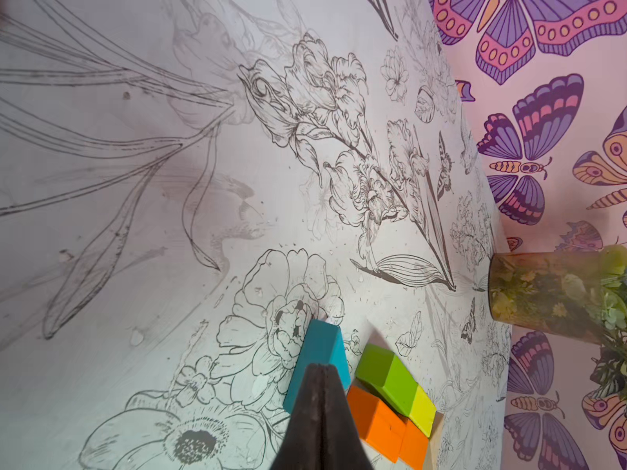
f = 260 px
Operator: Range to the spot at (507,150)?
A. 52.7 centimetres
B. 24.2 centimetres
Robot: A. 52.7 centimetres
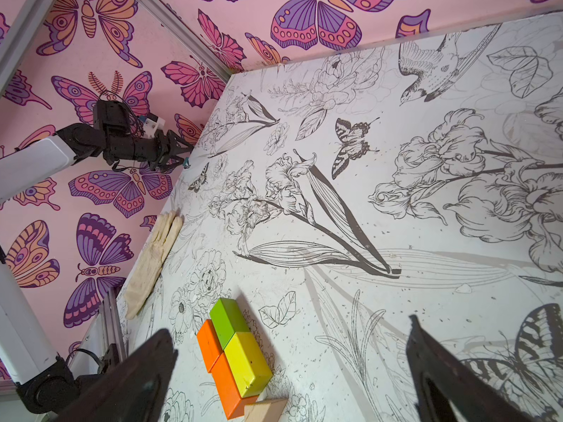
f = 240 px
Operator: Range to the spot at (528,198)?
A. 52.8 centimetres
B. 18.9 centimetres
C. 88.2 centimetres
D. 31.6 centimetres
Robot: B. 18.9 centimetres
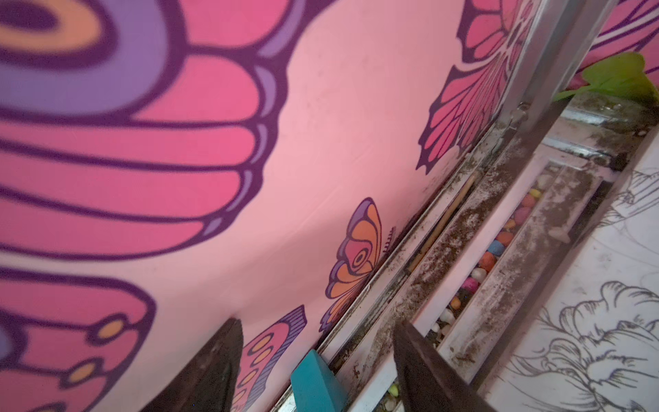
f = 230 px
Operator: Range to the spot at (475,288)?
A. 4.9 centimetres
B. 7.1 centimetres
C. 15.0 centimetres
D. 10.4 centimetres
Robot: C. 15.0 centimetres
